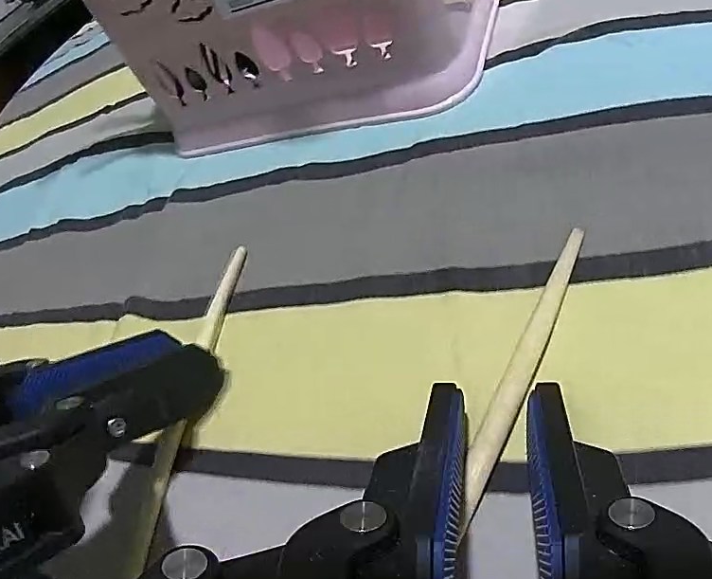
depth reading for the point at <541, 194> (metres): 0.15
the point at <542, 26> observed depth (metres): 0.20
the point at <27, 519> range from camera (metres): 0.09
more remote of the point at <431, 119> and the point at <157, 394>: point at <431, 119>
